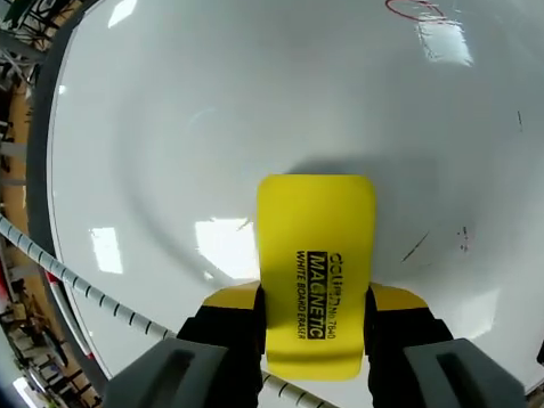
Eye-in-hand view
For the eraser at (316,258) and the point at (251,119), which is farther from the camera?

The point at (251,119)

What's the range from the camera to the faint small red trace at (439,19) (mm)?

Approximately 99mm

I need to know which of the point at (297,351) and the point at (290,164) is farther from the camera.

The point at (290,164)

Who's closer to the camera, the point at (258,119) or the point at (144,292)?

The point at (258,119)

